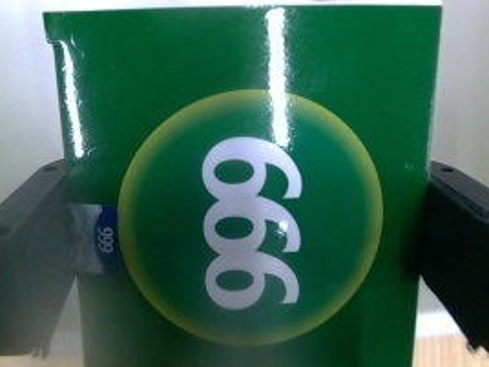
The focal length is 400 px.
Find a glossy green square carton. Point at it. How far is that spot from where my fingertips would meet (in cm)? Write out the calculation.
Where the fingertips would meet: pixel (236, 176), depth ≈ 11.2 cm
Glossy green square carton: pixel (247, 112), depth ≈ 7.6 cm
Forward = object depth - fingertip depth = 7.6 - 11.2 = -3.6 cm
Right of the fingertips ≈ -0.1 cm
Down from the fingertips ≈ -1.4 cm
Total distance = √(forward² + right² + down²) = √((-3.6)² + (-0.1)² + (-1.4)²) = 3.9 cm
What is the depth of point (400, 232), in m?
0.082
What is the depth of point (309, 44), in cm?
7.3
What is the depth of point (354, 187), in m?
0.078
